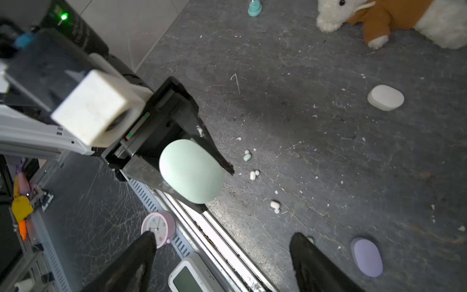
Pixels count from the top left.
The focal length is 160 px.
**Question:** open gripper how much for the lilac case located at (367, 257)? Round it. Don't use digits.
**Answer:** Five centimetres

**Question:** Can you estimate how far the white case located at (386, 97) is from the lilac case located at (367, 257)? Round it. Don't use digits.
**Answer:** Thirty-one centimetres

**Question:** Checking: how far is the lilac case located at (367, 257) from my camera right now? Round it. Don't use digits.
**Answer:** Thirty-one centimetres

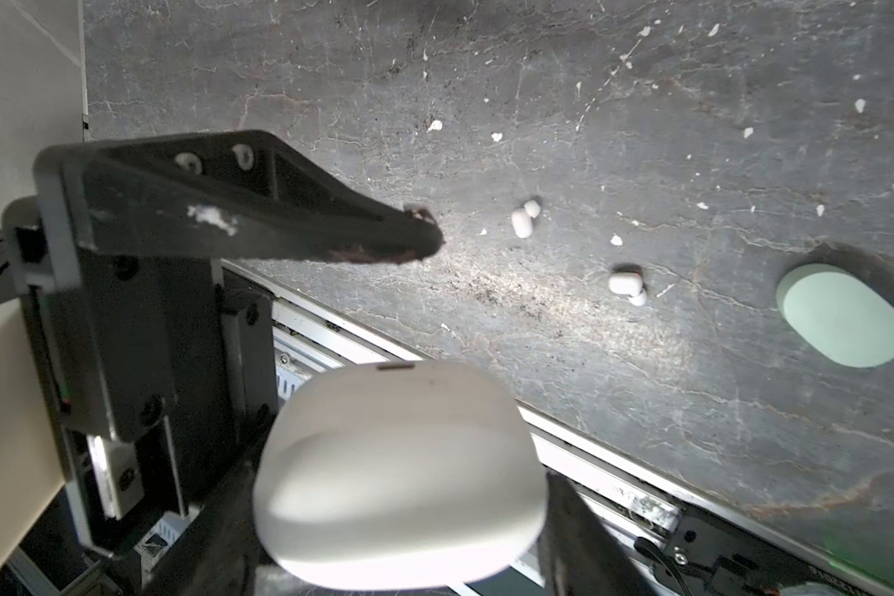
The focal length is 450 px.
**Question:** open gripper how much for the white charging case located at (395, 462)? Round it. Don't use digits.
**Answer:** Six centimetres

**Question:** Can you estimate how far the white charging case located at (395, 462) is from the mint green case located at (841, 316)? Round it. Don't use digits.
**Answer:** Thirty centimetres

**Question:** Checking: how far is the white charging case located at (395, 462) from my camera right now? Round it. Don't use digits.
**Answer:** Nine centimetres

